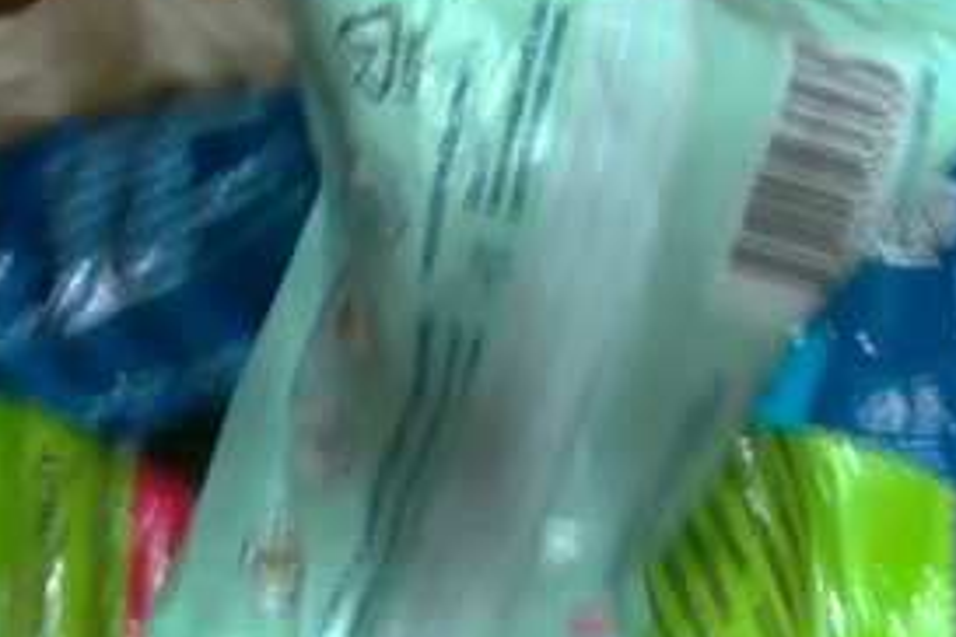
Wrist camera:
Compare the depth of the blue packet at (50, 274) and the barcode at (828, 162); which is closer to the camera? The barcode is closest.
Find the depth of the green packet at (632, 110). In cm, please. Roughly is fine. It's about 12 cm away.
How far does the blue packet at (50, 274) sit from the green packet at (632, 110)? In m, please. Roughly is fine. About 0.09 m apart.
